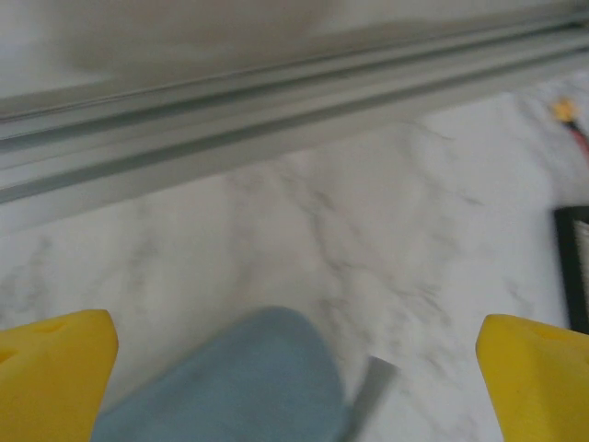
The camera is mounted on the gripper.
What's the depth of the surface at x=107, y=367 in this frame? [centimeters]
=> 9.1 cm
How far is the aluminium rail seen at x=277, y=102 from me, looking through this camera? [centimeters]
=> 24.0 cm
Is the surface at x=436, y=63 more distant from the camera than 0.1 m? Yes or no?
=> yes
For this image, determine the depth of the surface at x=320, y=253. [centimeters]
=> 22.4 cm
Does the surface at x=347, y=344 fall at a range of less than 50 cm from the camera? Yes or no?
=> yes
